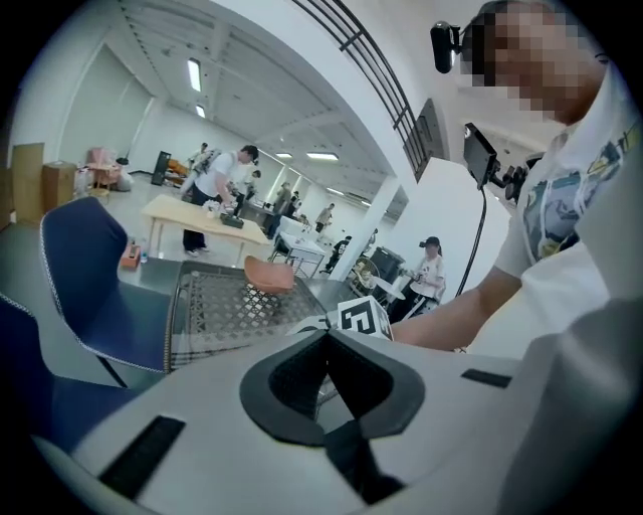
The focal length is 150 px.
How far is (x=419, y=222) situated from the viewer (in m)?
2.78

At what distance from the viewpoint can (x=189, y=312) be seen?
1.132 feet

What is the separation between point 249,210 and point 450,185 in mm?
4614

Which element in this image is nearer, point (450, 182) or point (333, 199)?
point (450, 182)

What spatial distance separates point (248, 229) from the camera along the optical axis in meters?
1.80

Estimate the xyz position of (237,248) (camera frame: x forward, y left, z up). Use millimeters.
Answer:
(2731, 1684, 119)

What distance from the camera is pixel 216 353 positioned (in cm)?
29.8

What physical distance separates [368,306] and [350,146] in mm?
3466

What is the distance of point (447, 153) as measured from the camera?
3458 mm

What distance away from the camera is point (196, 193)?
1543 mm

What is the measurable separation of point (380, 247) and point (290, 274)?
91.41 inches

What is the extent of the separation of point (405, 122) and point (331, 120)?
141.5 cm

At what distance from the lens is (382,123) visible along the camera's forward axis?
164.7 centimetres

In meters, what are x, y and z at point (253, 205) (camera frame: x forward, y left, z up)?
(3.444, 1.725, 1.215)

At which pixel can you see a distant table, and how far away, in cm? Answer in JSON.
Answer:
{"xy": [200, 217], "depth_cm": 135.5}

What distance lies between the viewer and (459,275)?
2.12 m

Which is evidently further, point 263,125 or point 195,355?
point 263,125

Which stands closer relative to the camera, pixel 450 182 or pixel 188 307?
pixel 188 307
